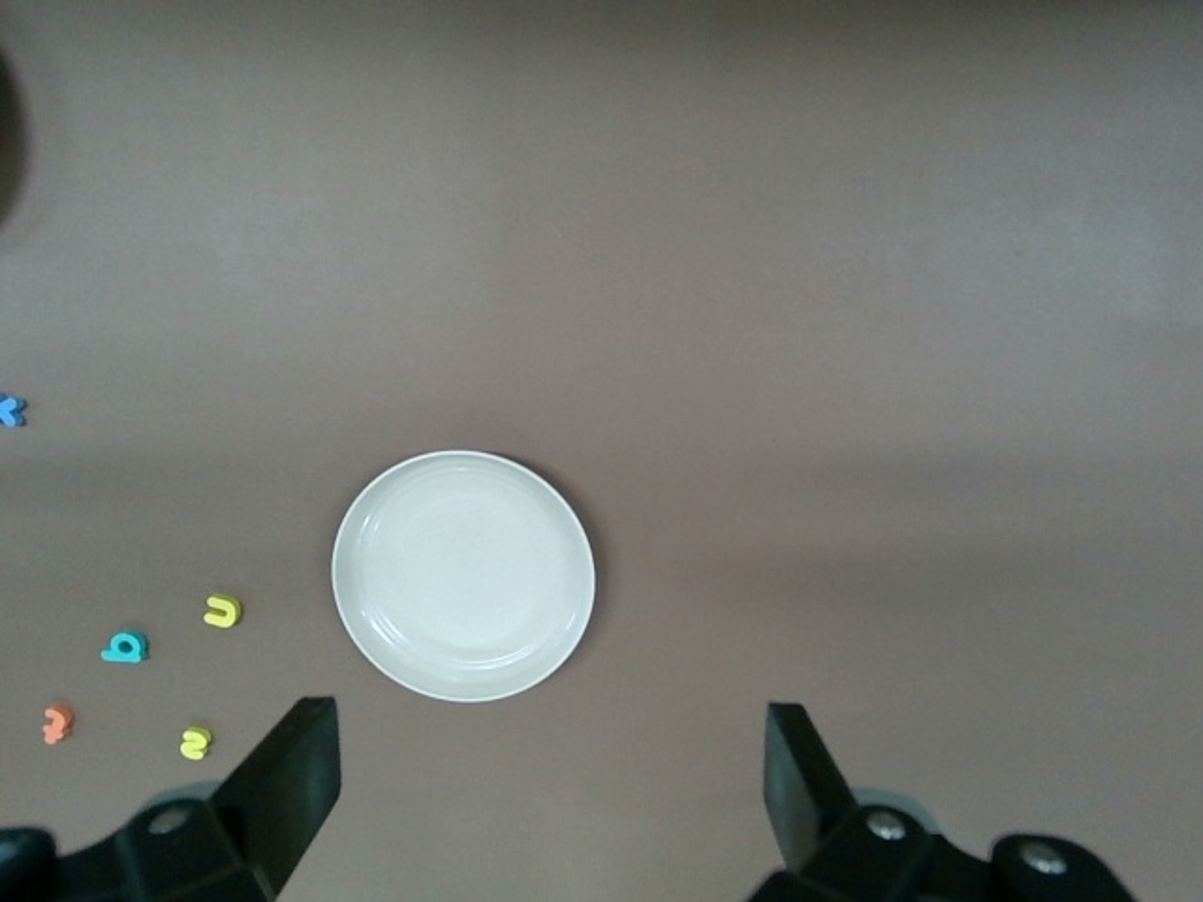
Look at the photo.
The real-world width of the beige plate is close to 20 cm.
